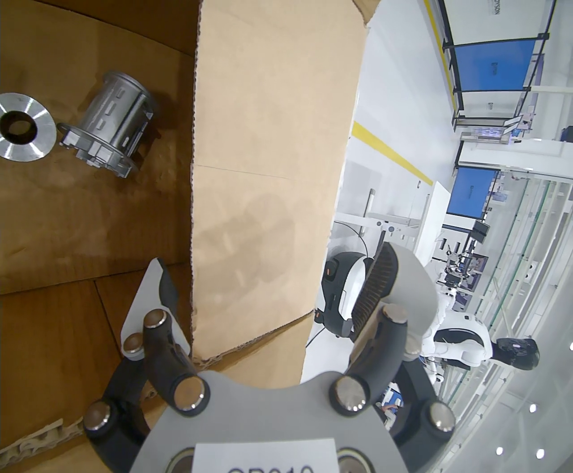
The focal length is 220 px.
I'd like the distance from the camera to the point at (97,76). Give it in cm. Depth: 16.7 centimeters.
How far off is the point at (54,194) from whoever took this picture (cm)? It's about 17.5 centimeters away.
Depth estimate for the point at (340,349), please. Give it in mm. 2263 millimeters, roughly.
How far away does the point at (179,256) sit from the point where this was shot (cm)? Maybe 27.2 centimeters.
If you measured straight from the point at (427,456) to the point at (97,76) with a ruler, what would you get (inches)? Best guess: 11.9 inches.
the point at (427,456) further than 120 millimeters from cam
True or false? false
